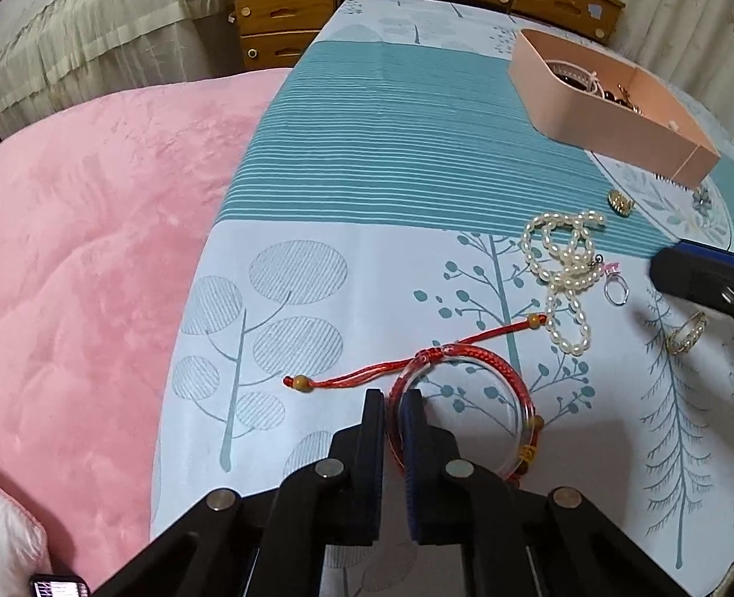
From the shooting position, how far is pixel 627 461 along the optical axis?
0.111 m

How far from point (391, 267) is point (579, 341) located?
9.4 centimetres

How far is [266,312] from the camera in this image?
0.471 ft

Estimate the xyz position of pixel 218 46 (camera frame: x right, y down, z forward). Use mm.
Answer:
(-516, -859, 872)

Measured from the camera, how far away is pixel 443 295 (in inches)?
5.78

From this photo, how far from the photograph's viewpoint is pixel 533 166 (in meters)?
0.187

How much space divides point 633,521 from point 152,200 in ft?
1.619

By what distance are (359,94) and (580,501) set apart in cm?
25.5

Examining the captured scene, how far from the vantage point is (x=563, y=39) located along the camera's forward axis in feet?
0.704

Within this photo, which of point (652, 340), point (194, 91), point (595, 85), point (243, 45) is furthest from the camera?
point (243, 45)

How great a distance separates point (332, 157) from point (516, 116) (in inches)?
5.54

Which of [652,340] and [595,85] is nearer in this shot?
[652,340]

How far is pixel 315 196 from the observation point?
0.563ft

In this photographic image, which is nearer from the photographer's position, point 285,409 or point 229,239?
point 285,409

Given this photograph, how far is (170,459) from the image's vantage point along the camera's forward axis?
11.5 cm

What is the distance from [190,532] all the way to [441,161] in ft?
0.649

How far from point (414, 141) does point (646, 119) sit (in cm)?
17.2

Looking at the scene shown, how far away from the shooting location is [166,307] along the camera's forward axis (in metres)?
0.284

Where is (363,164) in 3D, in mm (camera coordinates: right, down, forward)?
(-3, -74, 182)

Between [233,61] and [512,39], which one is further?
[233,61]

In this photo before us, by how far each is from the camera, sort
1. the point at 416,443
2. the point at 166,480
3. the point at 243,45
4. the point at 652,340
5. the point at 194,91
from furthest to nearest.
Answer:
the point at 243,45
the point at 194,91
the point at 652,340
the point at 166,480
the point at 416,443

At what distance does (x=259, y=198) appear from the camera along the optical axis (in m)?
0.171

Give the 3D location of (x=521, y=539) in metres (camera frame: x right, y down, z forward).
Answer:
(0.029, 0.046, 0.050)
